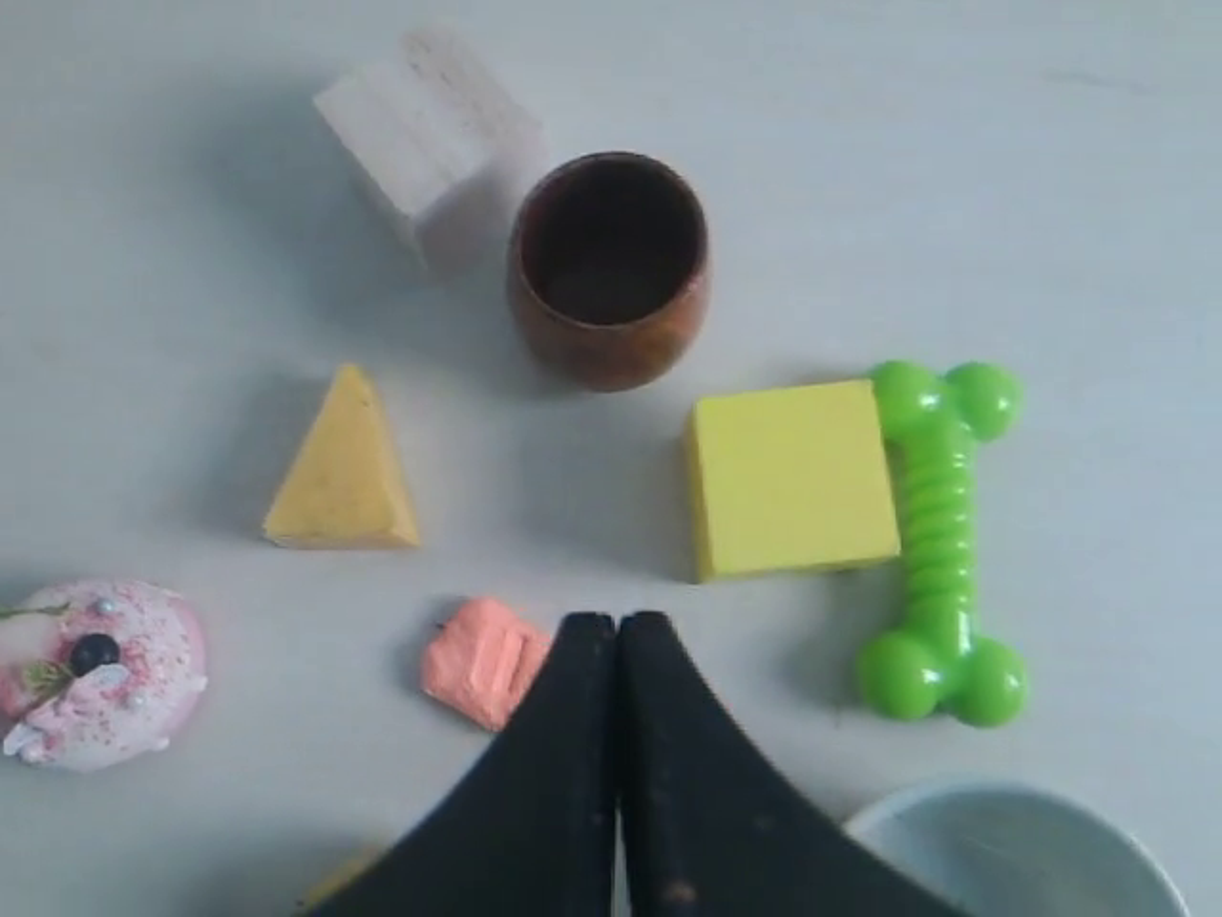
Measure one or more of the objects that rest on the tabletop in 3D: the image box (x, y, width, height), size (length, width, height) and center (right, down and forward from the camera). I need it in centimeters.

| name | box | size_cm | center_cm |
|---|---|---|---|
| yellow object | [263, 365, 155, 185] | [6.7, 5.0, 3.2] | [-10.5, 0.5, 36.0] |
| brown wooden cup | [508, 151, 200, 241] | [6.9, 6.4, 9.0] | [-0.1, -5.9, 34.2] |

